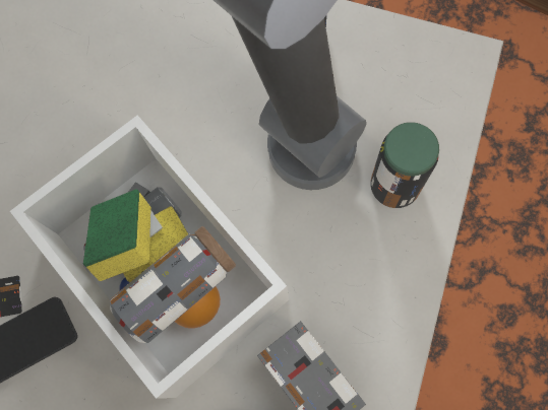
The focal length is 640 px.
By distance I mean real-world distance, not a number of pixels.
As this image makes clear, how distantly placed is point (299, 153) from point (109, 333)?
0.33 m

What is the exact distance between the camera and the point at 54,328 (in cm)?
88.1

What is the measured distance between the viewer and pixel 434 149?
0.78 m

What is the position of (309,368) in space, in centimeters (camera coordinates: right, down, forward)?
(4.4, 20.3, 78.2)

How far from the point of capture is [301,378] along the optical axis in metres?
0.78

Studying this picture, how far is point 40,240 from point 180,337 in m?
0.23

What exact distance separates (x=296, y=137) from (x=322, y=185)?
13.1cm

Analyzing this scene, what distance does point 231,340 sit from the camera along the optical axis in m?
0.80

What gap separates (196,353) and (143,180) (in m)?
0.30

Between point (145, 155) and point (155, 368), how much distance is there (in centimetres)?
30.4

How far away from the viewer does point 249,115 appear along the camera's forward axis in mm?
968

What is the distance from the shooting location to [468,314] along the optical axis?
157.2cm

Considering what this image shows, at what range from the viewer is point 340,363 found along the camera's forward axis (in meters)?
0.86

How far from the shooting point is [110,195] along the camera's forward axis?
36.93 inches

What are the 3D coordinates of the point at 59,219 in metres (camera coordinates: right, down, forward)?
(-0.296, 0.020, 0.893)

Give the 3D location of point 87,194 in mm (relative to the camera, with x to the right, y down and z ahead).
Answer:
(-257, -15, 893)

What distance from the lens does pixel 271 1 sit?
15.75 inches
